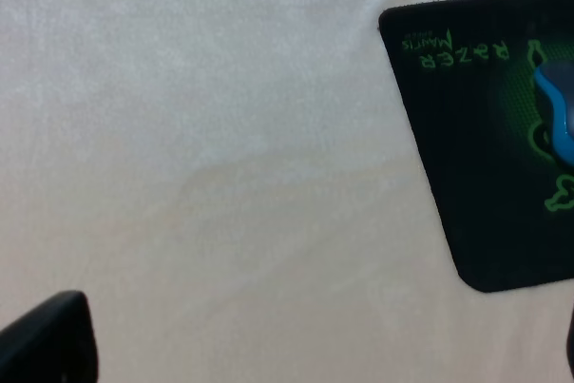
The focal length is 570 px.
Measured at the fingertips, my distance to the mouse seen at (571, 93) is 335 millimeters.
